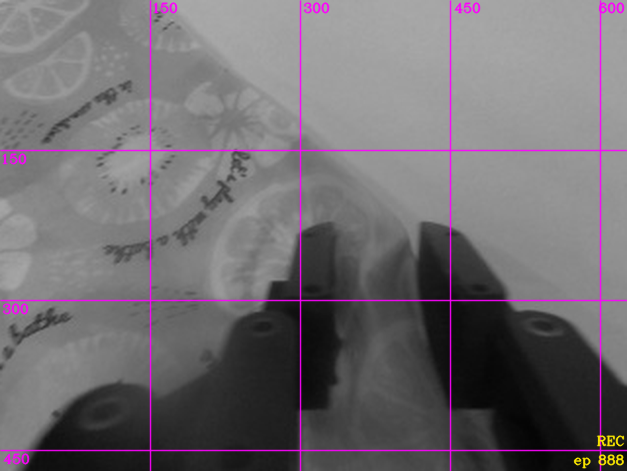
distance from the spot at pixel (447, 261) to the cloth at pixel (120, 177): 9.9 cm
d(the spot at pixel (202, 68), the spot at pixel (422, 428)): 12.8 cm
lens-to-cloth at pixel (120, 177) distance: 12.8 cm
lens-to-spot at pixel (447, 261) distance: 7.5 cm
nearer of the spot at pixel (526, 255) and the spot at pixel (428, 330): The spot at pixel (428, 330)
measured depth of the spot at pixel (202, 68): 14.5 cm
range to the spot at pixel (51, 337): 9.1 cm
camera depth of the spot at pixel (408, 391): 7.6 cm
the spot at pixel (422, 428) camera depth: 7.4 cm
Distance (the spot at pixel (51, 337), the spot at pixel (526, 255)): 11.1 cm
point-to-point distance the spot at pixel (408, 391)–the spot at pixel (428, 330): 1.2 cm
